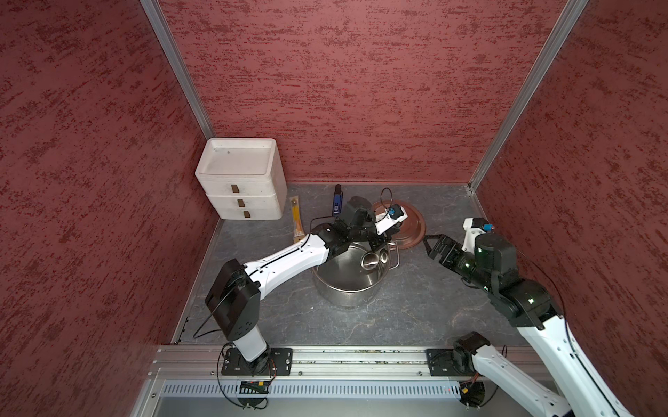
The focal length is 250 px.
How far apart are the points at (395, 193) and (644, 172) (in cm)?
76.3
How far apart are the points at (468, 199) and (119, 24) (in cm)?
135.4
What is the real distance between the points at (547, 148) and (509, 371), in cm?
69.1
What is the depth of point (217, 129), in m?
1.038
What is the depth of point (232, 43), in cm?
79.9
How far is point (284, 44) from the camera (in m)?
0.796
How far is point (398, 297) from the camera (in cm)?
88.6
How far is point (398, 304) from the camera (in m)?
0.867
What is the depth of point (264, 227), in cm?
106.7
